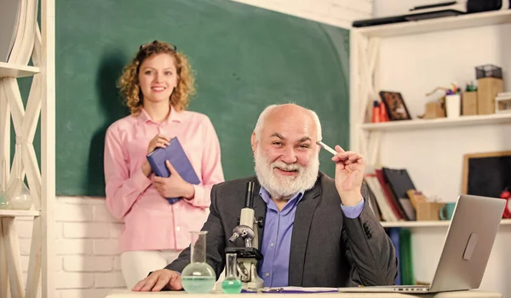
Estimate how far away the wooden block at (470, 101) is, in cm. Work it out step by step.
Edges: (469, 91), (469, 115)
Actual size: about 16.1 cm
Apparent size = 115 - 91 = 24 px
Focal length: about 870 px
Distance from the camera = focal length * actual size / apparent size = 870 * 16.1 / 24 = 583.6 cm
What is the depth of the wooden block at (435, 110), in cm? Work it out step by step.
Edges: (422, 114), (445, 114)
Actual size: about 15.7 cm
Apparent size = 445 - 422 = 23 px
Distance from the camera = focal length * actual size / apparent size = 870 * 15.7 / 23 = 593.9 cm
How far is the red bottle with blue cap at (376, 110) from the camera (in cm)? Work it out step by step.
Edges: (376, 100), (376, 123)
Actual size: about 16.1 cm
Apparent size = 123 - 100 = 23 px
Distance from the camera = focal length * actual size / apparent size = 870 * 16.1 / 23 = 609.0 cm
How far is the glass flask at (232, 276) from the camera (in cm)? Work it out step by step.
Edges: (231, 253), (231, 293)
Actual size: about 12.1 cm
Apparent size = 293 - 253 = 40 px
Distance from the camera = focal length * actual size / apparent size = 870 * 12.1 / 40 = 263.2 cm
